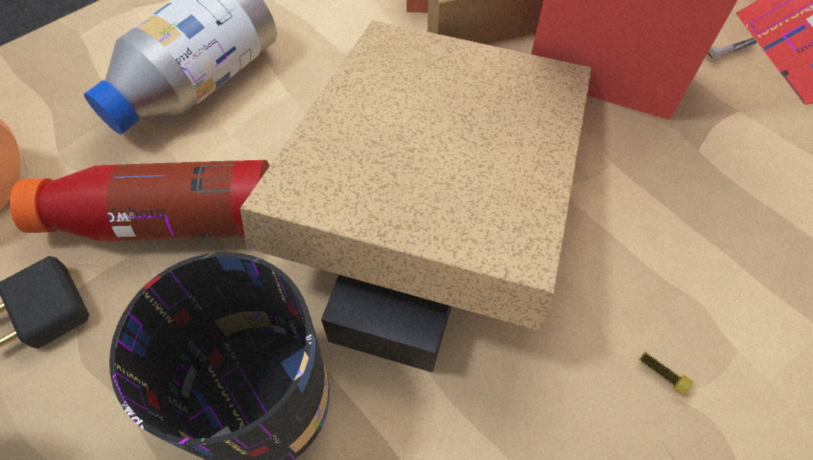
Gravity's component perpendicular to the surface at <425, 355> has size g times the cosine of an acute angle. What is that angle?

89 degrees

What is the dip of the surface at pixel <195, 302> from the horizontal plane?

88 degrees

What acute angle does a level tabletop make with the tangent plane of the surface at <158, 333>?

88 degrees

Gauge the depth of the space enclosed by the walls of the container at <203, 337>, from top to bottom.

0.082 metres

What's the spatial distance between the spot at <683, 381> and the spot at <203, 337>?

0.237 metres

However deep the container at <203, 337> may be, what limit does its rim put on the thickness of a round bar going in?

0.072 metres

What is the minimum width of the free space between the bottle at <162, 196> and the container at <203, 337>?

0.049 metres

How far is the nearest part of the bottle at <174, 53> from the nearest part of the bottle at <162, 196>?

0.027 metres

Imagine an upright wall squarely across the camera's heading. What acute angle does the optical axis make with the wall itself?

29 degrees

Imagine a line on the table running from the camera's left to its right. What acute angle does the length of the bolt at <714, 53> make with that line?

21 degrees

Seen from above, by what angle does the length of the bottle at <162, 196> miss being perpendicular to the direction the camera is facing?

2 degrees

